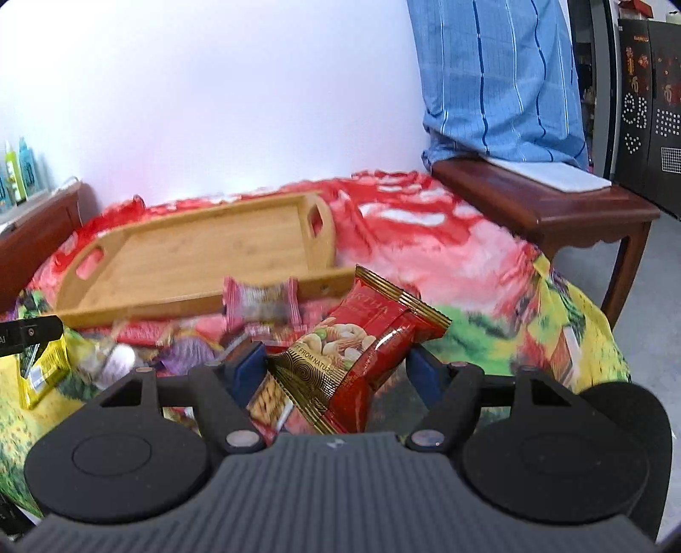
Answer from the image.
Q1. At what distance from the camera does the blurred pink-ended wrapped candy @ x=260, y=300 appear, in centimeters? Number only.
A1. 26.0

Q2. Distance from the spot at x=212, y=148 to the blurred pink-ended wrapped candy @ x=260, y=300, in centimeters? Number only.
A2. 59.1

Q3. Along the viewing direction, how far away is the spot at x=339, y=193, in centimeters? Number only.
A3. 51.6

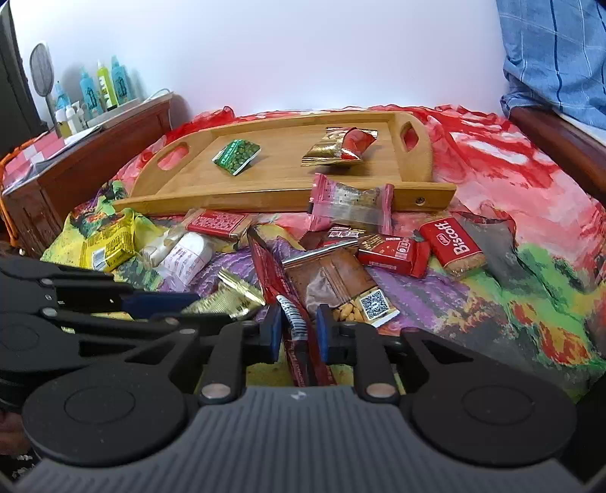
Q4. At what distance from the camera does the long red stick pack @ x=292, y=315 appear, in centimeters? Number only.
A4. 13.0

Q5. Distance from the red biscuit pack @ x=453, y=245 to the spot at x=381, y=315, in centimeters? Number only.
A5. 7.8

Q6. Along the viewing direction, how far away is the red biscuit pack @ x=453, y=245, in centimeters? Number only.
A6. 18.6

